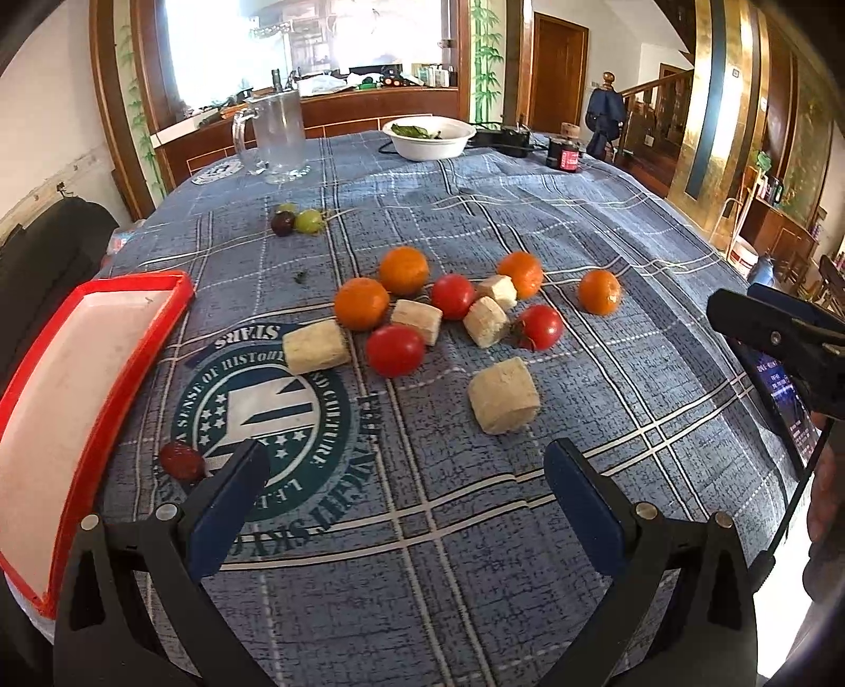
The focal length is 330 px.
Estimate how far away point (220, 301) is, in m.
0.25
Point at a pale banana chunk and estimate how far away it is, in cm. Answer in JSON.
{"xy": [503, 392], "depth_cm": 14.9}
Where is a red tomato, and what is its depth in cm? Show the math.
Pixel: (394, 346)
Endpoints: (366, 351), (424, 351)
Apparent size = 424 - 366 = 58 px
Actual size ≈ 3.2 cm
Distance = focal length * actual size / apparent size = 330 * 3.2 / 58 = 18.2 cm
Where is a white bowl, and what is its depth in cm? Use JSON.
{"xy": [453, 149], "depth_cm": 43.8}
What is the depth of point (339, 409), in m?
0.18
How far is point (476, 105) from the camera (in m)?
1.09
